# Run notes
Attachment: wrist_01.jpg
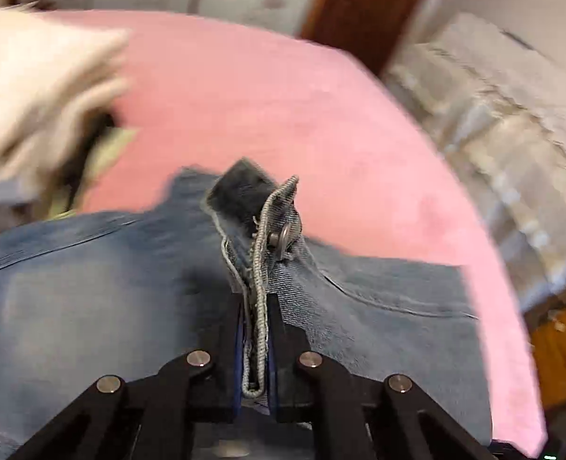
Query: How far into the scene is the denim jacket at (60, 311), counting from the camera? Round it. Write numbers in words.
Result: seventeen centimetres
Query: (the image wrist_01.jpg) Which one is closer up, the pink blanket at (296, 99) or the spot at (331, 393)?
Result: the spot at (331, 393)
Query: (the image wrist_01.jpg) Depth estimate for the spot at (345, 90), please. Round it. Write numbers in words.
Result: seventy-six centimetres
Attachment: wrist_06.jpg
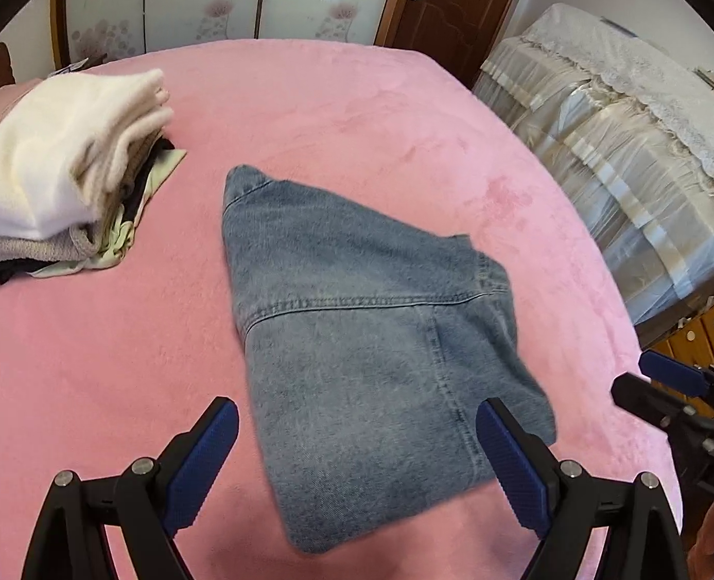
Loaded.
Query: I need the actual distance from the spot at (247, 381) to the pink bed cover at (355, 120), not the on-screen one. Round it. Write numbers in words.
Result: fifty-two centimetres
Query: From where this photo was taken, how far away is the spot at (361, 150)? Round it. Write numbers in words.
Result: fifty centimetres
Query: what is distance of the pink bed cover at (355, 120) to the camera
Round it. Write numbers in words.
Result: fifty-six centimetres
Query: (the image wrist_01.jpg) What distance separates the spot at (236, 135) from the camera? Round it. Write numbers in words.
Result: forty-two centimetres
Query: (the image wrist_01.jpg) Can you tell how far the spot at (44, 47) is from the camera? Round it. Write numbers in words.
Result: eighteen centimetres
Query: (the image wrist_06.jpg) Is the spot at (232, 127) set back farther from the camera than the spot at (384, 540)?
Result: yes
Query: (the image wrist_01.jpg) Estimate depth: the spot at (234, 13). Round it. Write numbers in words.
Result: one hundred thirty-seven centimetres
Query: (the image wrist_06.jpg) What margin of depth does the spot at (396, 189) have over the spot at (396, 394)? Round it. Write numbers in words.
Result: nineteen centimetres
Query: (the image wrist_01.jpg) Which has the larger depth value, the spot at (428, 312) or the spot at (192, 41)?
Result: the spot at (192, 41)
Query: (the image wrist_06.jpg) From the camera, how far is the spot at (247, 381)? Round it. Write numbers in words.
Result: twenty-six centimetres
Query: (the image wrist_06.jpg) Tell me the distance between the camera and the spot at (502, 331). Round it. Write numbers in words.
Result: thirty-one centimetres
